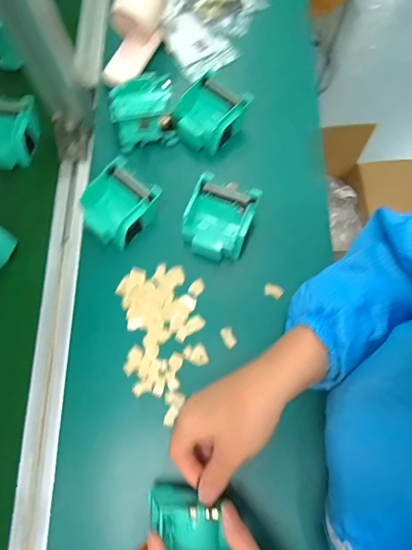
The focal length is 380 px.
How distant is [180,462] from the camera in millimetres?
336

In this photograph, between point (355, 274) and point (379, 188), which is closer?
point (355, 274)

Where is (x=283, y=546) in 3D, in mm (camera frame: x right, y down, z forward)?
(74, 256, 364)

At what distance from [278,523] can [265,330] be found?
0.616 ft

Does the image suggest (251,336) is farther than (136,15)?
No

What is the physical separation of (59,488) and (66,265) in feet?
0.776

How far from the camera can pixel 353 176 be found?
1123 mm

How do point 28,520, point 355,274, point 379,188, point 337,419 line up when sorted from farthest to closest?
point 379,188 → point 28,520 → point 355,274 → point 337,419

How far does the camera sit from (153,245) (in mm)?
454

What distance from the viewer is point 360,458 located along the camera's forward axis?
25.3 cm

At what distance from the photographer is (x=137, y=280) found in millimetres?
441

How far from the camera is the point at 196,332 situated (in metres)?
0.426

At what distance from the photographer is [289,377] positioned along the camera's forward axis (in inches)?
12.32

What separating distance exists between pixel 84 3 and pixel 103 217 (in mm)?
364

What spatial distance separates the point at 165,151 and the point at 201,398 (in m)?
0.314

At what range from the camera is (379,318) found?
31.4cm

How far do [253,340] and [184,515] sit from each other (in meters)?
0.180

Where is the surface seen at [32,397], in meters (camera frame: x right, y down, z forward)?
(-0.183, 0.129, 0.407)

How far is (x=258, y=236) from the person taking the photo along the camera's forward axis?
452 mm

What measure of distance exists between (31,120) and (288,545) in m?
0.557

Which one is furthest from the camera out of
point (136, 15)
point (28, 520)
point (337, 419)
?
point (136, 15)

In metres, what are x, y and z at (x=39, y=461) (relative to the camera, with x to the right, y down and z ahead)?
(-0.168, 0.189, 0.389)

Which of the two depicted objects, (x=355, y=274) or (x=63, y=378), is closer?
(x=355, y=274)
